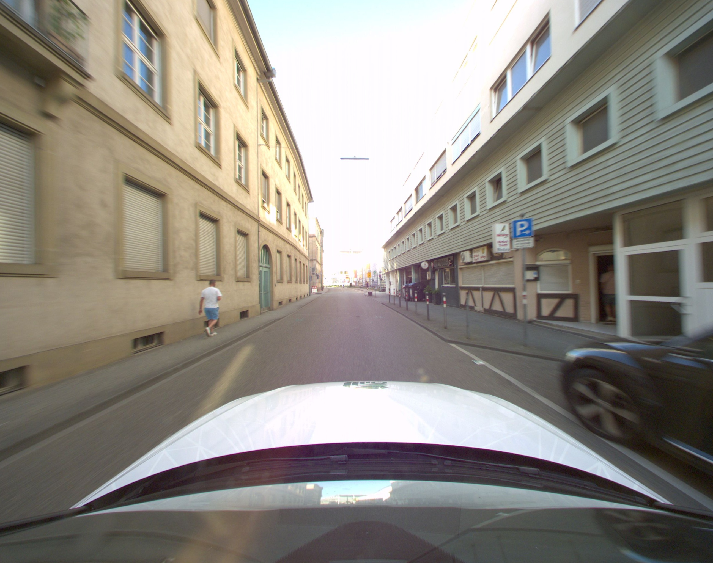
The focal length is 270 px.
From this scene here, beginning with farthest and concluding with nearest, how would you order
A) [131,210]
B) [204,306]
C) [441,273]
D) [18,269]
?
[441,273] → [204,306] → [131,210] → [18,269]

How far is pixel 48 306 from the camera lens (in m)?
4.24

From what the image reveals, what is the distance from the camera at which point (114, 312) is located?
17.7 ft

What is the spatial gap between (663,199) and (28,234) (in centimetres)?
1103

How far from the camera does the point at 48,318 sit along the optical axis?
4229 mm

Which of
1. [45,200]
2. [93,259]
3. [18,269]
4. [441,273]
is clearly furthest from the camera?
[441,273]

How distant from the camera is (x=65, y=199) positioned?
452 centimetres

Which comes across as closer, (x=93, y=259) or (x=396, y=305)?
(x=93, y=259)

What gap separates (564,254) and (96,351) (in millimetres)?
12247

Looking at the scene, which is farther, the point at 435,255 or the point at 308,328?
the point at 435,255

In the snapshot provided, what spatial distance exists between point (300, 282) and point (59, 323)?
22.2m

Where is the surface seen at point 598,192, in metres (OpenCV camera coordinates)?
(5.36, -1.96, 6.04)

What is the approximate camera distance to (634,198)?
5245mm

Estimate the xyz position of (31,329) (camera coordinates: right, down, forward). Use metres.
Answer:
(-4.97, 0.74, 4.02)

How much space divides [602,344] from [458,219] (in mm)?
11268

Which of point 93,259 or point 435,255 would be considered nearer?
point 93,259

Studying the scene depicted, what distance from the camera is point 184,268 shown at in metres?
7.74

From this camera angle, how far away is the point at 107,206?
5.30 m

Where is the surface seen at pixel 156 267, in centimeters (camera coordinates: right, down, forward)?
(-523, -33, 680)

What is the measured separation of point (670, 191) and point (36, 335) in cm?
1067

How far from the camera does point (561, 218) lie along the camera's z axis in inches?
278

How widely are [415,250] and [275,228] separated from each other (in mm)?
10580

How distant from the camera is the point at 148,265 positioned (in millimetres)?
6532
